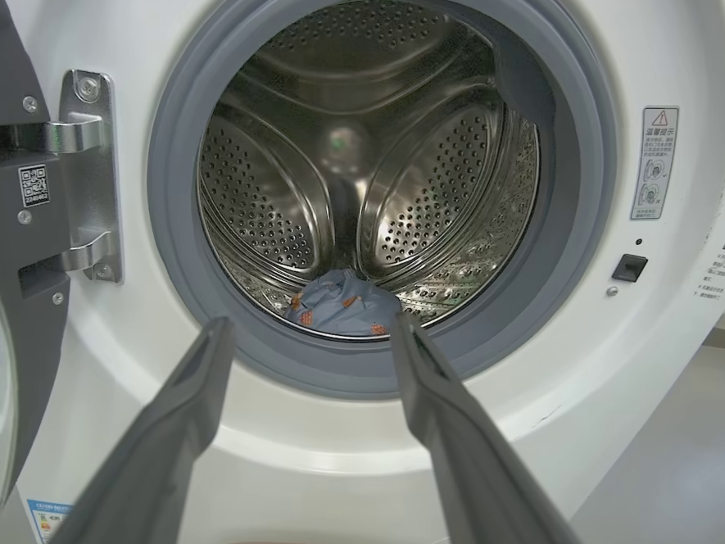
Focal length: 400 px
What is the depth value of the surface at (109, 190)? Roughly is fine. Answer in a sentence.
The z-distance from the camera to the surface at (109, 190) is 240 mm.

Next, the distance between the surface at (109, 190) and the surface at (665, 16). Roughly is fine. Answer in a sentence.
A straight line from the surface at (109, 190) to the surface at (665, 16) would be 357 mm long.

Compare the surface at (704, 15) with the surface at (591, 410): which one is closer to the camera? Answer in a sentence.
Of the surface at (704, 15) and the surface at (591, 410), the lower depth value goes to the surface at (704, 15).

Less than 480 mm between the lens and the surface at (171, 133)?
Yes.

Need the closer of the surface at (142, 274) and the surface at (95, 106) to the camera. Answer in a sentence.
Weighing the surface at (142, 274) against the surface at (95, 106) for camera distance, the nearer is the surface at (95, 106).

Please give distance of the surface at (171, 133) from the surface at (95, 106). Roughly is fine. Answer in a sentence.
The estimated distance from the surface at (95, 106) to the surface at (171, 133) is 46 mm.

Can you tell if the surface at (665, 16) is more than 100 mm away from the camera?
Yes.

